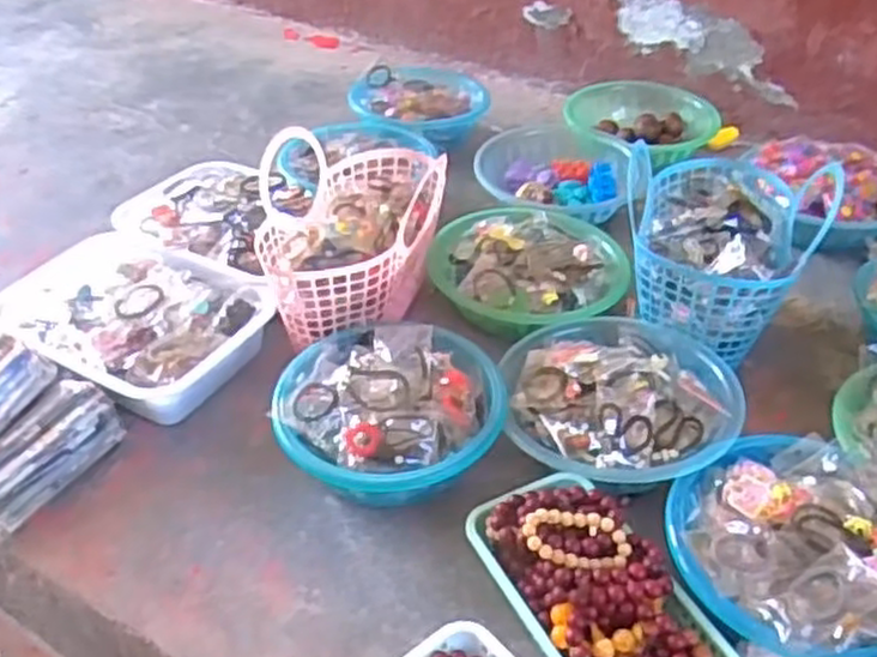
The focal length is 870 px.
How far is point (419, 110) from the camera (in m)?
1.387
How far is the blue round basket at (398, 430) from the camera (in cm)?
87.4
